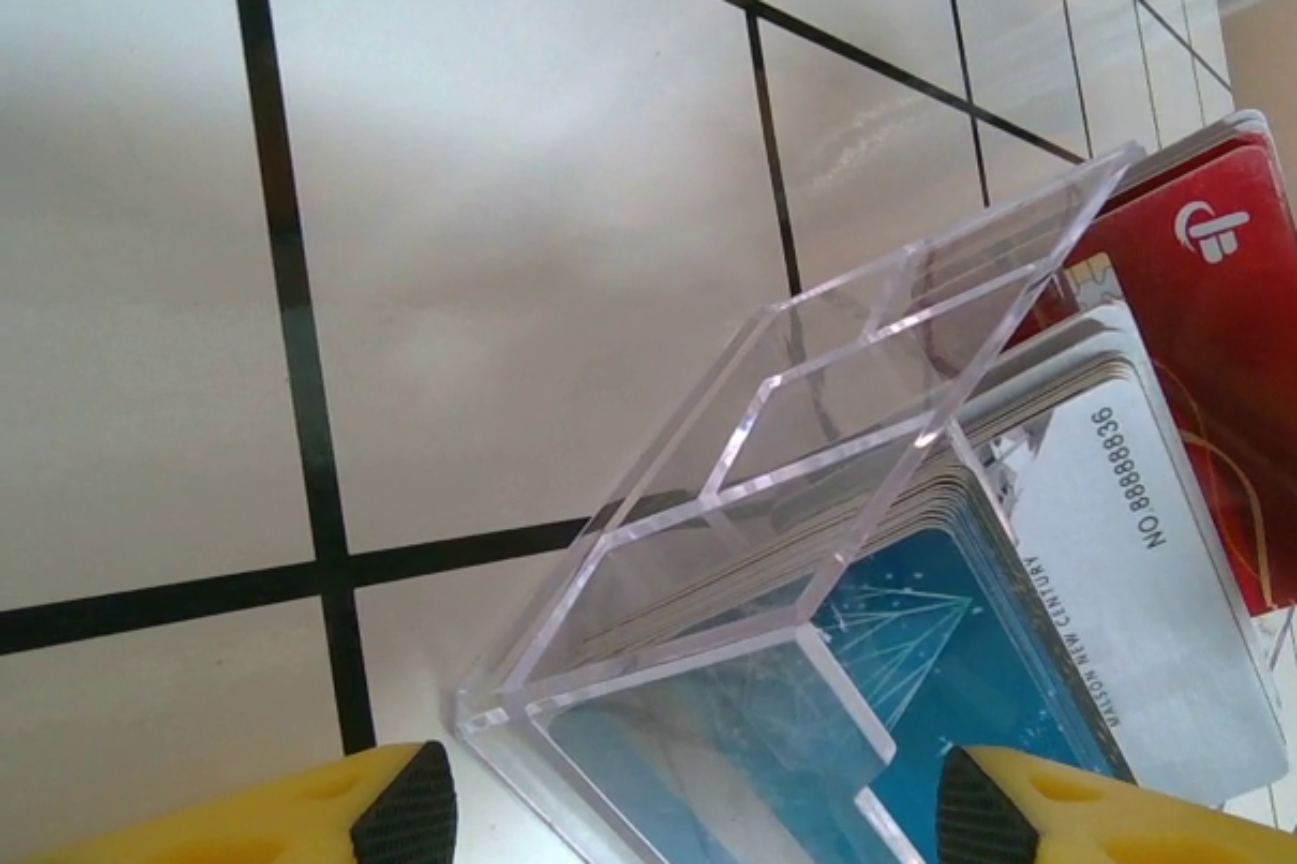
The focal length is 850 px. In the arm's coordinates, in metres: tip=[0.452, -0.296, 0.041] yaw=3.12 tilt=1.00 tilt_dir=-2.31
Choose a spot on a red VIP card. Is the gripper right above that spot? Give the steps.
Red VIP card: pixel (1197, 245)
Spot straight below the gripper: (554, 767)
Error right in the picture ≈ 0.064 m
Error up in the picture ≈ 0.073 m
Picture right, in the arm's axes = (cos(yaw), sin(yaw)) = (cos(3.12), sin(3.12)) = (-1.000, 0.022)
Picture up, in the arm's axes = (-sin(yaw), cos(yaw)) = (-0.022, -1.000)
Move = error right × picture right + error up × picture up = 0.064 × (-1.000, 0.022) + 0.073 × (-0.022, -1.000) = (-0.066, -0.072) m
New position = tip + move = (0.452, -0.296) + (-0.066, -0.072) = (0.386, -0.368) m
Length of the move = √((-0.066)² + (-0.072)²) = 0.098 m
Lined up (within 0.02 m)? 0.098 ≥ 0.02, so no
